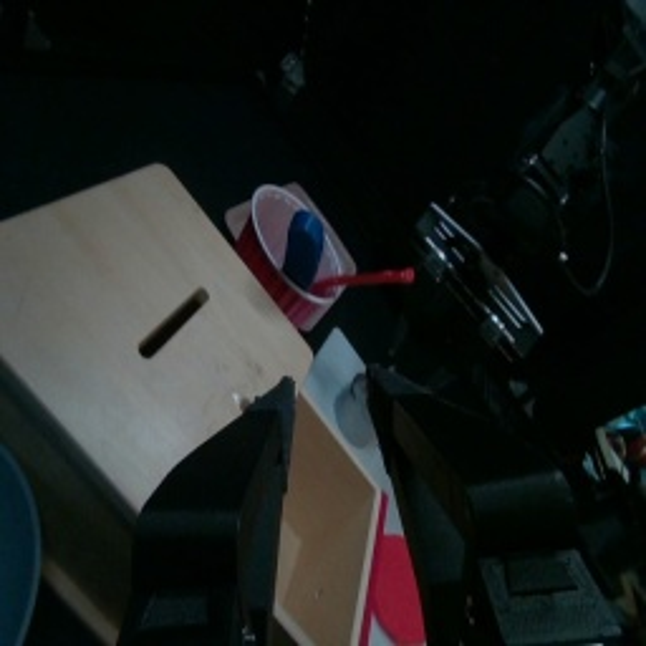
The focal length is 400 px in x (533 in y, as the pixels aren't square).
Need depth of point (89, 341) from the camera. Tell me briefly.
That's 7.2 inches.
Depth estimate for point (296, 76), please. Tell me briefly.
Roughly 29.3 inches from the viewpoint.
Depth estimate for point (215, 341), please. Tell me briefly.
I'd say 9.2 inches.
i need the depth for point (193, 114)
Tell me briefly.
Roughly 19.6 inches from the viewpoint.
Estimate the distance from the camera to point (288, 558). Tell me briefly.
The depth is 11.2 inches.
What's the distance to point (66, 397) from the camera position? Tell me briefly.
I'd say 6.5 inches.
